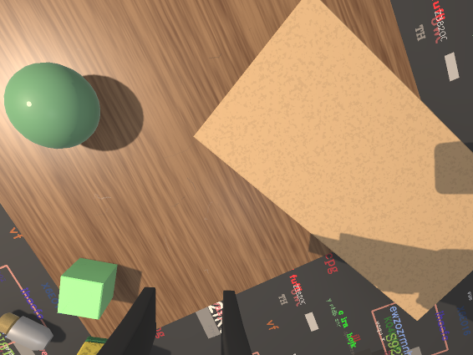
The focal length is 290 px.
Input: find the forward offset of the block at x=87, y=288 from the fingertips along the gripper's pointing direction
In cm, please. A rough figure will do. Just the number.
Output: 10
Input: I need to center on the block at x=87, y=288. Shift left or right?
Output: left
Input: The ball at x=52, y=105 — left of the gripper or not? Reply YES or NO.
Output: YES
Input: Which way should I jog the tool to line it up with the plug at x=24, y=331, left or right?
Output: left
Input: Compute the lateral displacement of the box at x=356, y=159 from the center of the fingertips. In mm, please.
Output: 113 to the right
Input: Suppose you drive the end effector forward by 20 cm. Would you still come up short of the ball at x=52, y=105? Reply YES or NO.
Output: NO
